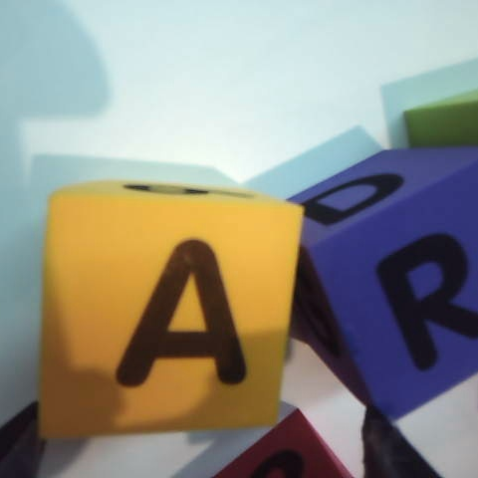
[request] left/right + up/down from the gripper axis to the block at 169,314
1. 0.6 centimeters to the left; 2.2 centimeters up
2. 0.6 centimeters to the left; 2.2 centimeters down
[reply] 1. 0.6 centimeters to the left; 2.2 centimeters up
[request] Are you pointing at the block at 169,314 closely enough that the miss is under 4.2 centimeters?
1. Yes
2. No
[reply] 1. Yes
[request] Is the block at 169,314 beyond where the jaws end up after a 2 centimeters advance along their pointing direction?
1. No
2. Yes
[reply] 1. No
